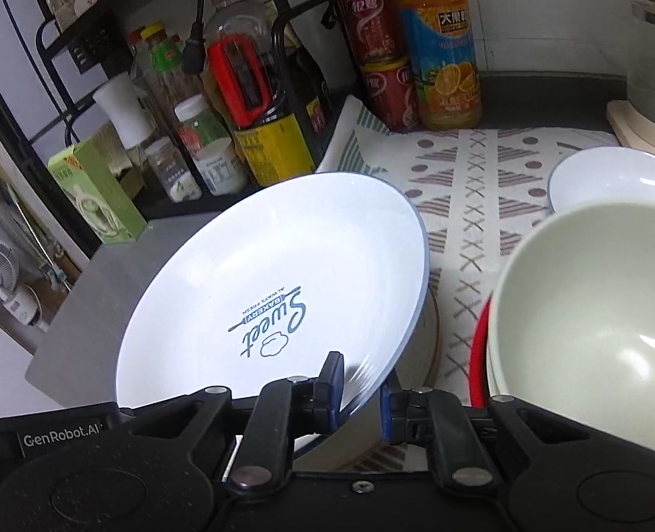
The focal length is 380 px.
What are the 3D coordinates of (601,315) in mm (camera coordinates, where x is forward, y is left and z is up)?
(170, -154, -27)

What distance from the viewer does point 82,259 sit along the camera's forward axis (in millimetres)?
1223

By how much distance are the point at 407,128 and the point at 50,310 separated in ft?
4.58

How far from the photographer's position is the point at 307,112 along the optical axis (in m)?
0.34

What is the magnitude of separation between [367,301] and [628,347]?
6.29 inches

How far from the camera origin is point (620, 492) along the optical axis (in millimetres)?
38

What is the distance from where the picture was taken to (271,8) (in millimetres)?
320

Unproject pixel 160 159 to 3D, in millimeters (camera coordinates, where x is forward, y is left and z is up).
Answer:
(456, 225, 143)

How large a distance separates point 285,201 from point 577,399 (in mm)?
215

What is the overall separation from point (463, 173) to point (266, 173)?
0.21m

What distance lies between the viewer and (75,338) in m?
0.41

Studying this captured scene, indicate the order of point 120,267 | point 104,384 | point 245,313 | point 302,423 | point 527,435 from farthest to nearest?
point 120,267 → point 104,384 → point 245,313 → point 302,423 → point 527,435

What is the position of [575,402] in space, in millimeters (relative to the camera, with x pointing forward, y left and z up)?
(167, -138, -77)

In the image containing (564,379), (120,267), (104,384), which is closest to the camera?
(564,379)

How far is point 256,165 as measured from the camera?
0.41m

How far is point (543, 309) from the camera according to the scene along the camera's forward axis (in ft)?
0.53

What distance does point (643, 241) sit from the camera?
145mm

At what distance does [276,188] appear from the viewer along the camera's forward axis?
240 mm

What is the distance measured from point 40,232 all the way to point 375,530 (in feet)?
5.21

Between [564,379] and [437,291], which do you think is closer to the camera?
[564,379]

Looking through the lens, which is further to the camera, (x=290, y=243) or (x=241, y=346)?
(x=290, y=243)

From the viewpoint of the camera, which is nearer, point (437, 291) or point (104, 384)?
point (437, 291)

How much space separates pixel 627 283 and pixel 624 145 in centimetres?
26.5
